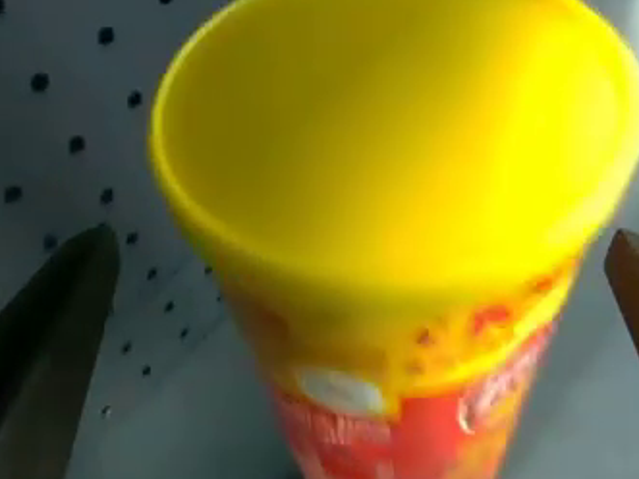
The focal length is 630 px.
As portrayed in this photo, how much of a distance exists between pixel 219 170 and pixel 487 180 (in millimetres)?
34

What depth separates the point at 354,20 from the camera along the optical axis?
0.317ft

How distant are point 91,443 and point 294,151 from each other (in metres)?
0.258

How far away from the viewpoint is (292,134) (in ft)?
0.278

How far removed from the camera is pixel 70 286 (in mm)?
101

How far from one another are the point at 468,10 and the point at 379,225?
40 mm

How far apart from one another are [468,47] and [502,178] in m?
0.024

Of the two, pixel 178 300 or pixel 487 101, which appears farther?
pixel 178 300

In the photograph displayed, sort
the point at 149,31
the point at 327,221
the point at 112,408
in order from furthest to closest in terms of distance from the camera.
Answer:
the point at 112,408
the point at 149,31
the point at 327,221

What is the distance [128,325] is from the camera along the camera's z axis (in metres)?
0.281

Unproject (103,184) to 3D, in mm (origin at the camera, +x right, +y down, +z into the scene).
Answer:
(-82, -20, 240)

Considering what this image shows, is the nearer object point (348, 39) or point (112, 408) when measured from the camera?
point (348, 39)

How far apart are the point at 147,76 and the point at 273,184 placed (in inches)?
6.69

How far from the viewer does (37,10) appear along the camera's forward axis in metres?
0.194

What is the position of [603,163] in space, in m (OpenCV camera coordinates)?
(0.036, -0.009, 0.079)

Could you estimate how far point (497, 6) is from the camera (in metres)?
0.096

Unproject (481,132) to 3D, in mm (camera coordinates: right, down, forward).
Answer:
(21, -14, 83)

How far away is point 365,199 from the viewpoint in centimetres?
7.8

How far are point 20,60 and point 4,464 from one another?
0.517ft

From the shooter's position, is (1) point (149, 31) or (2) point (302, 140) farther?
(1) point (149, 31)

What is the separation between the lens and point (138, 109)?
0.772ft

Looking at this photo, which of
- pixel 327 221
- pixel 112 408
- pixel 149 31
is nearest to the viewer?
pixel 327 221

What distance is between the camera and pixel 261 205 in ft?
0.260
